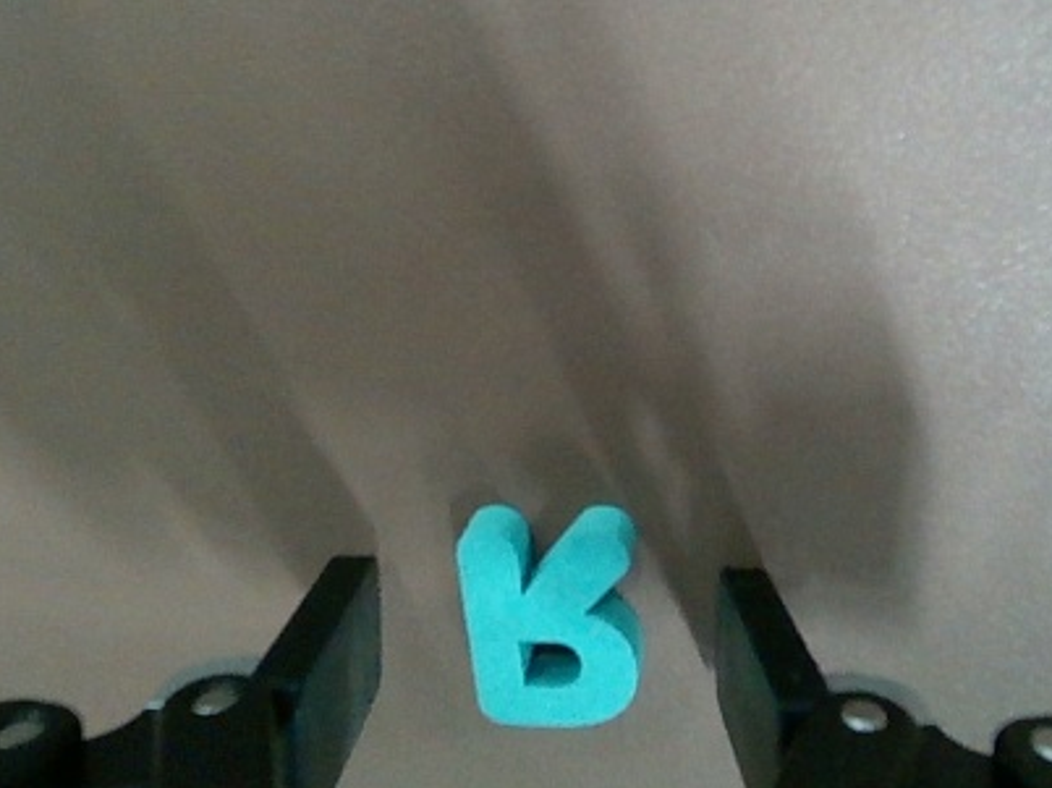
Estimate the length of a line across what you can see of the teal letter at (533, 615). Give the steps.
Actual size ≈ 2.5 cm
Opposite edges: (464, 619), (631, 611)
Size in the image = sqrt((631 - 464)^2 + (619 - 611)^2) = 167 px
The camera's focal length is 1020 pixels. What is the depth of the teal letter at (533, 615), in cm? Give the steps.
Depth = focal length * actual size / size in the image = 1020 * 2.5 / 167 = 15.3 cm
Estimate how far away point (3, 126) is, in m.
0.144
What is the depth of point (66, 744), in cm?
10.6
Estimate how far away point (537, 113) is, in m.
0.134
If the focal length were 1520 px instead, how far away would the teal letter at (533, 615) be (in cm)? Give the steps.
Depth = focal length * actual size / size in the image = 1520 * 2.5 / 167 = 22.8 cm
